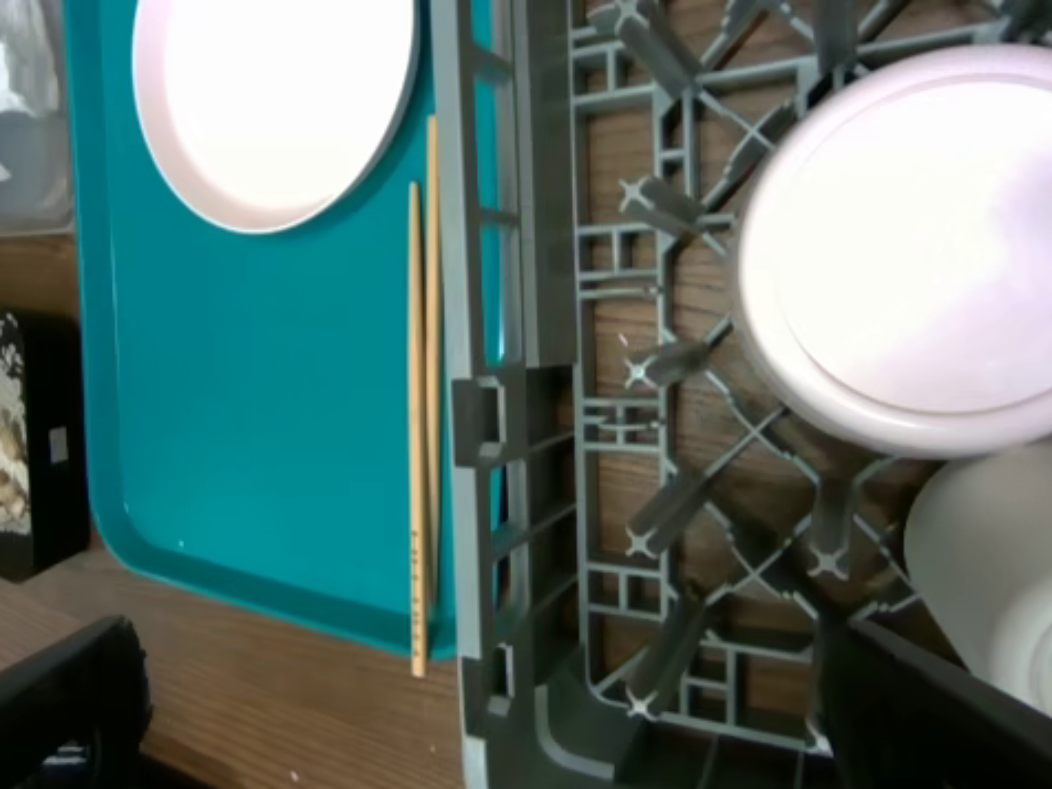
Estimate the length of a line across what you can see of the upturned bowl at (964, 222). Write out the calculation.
Actual span ≈ 9.7 cm
Edges: (966, 47), (966, 454)
Span in pixels = 454 - 47 = 407 px
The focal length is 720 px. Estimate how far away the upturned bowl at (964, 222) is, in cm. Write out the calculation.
Distance from the camera = focal length · actual span / span in pixels = 720 · 9.7 / 407 = 17.2 cm
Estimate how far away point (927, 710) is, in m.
0.074
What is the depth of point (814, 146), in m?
0.183
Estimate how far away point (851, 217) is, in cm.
18.1
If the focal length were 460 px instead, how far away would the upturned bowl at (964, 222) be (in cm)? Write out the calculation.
Distance from the camera = focal length · actual span / span in pixels = 460 · 9.7 / 407 = 11.0 cm
